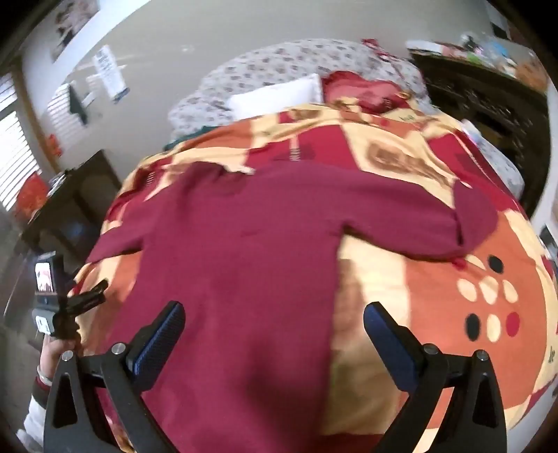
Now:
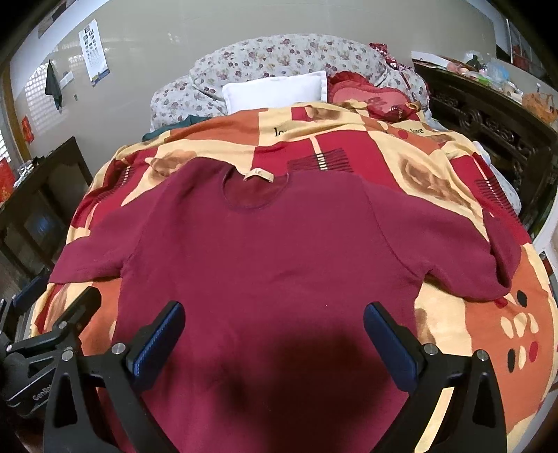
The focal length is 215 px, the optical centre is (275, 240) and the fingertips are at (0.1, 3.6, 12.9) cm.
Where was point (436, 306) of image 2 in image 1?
[366, 258]
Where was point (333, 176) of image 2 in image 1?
[296, 164]
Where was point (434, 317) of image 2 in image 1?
[363, 268]
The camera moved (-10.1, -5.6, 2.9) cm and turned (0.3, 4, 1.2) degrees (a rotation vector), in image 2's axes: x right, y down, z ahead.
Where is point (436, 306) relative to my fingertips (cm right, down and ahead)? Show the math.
Match in image 1: (366, 258)
Lens distortion: too large to triangulate
Depth ≈ 17.5 cm
Right of the camera ≈ 17.4 cm
Down from the camera ≈ 7.1 cm
Offset = (right, down, depth) - fingertips = (17.4, 7.1, 17.5) - (0.1, 3.6, 12.9) = (17.3, 3.5, 4.6) cm
Would the fingertips close on that exact spot? no
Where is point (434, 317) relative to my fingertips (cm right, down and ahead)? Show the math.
Match in image 1: (363, 268)
Lens distortion: too large to triangulate
Depth ≈ 17.0 cm
Right of the camera ≈ 16.9 cm
Down from the camera ≈ 8.2 cm
Offset = (right, down, depth) - fingertips = (16.9, 8.2, 17.0) - (0.1, 3.6, 12.9) = (16.8, 4.6, 4.1) cm
Would the fingertips close on that exact spot? no
